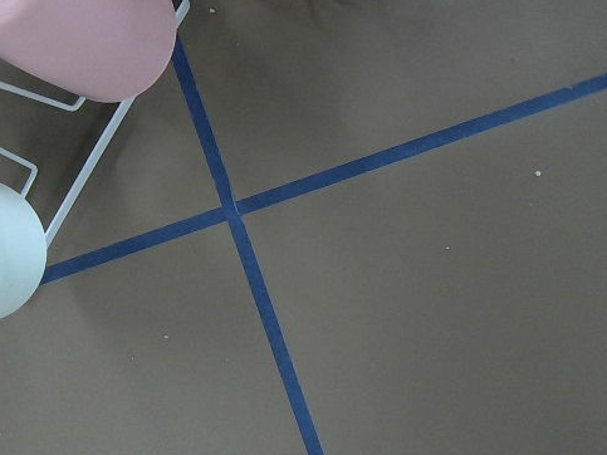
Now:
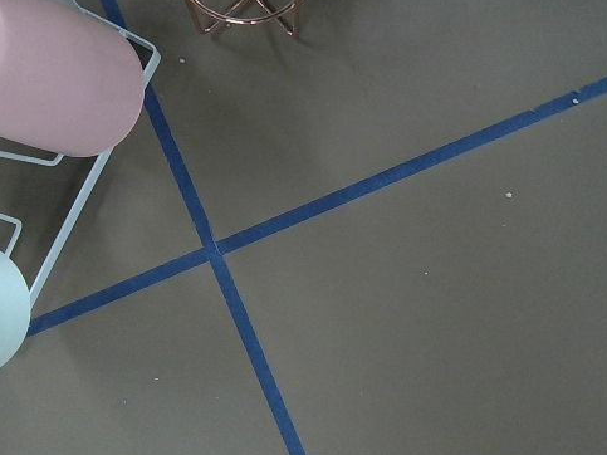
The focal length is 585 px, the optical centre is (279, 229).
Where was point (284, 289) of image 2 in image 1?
[302, 254]
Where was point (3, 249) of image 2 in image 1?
[19, 192]
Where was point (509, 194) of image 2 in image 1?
[538, 172]
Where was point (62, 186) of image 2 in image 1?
[79, 134]
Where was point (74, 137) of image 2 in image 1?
[102, 78]
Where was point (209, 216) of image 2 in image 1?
[230, 175]
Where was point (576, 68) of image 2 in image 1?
out of view
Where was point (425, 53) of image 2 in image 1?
[464, 20]
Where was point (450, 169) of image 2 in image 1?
[481, 142]
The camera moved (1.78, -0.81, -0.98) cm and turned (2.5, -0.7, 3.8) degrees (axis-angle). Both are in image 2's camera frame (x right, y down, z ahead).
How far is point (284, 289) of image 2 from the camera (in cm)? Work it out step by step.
Match in image 1: (302, 254)
Lens distortion: small
With the camera's turn undone = (302, 254) rotated by (-2.5, 0.7, -3.8) degrees = (312, 278)
Disparity in x = 312 - 284 = 28 px
Pixels from centre = 312 - 279 = 33 px
Depth = (focal length * move right - pixels from centre * move ahead) / disparity = (585 * 1.78 - 33 * (-0.98)) / 28 = (1041.3 - (-32.34)) / 28 = 1073.64 / 28 = 38.3 cm
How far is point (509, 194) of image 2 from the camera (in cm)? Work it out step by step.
Match in image 1: (538, 172)
Lens distortion: small
With the camera's turn undone = (538, 172) rotated by (-2.5, 0.7, -3.8) degrees = (542, 180)
Disparity in x = 542 - 509 = 33 px
Pixels from centre = 542 - 279 = 263 px
Depth = (focal length * move right - pixels from centre * move ahead) / disparity = (585 * 1.78 - 263 * (-0.98)) / 33 = (1041.3 - (-257.74)) / 33 = 1299.04 / 33 = 39.4 cm
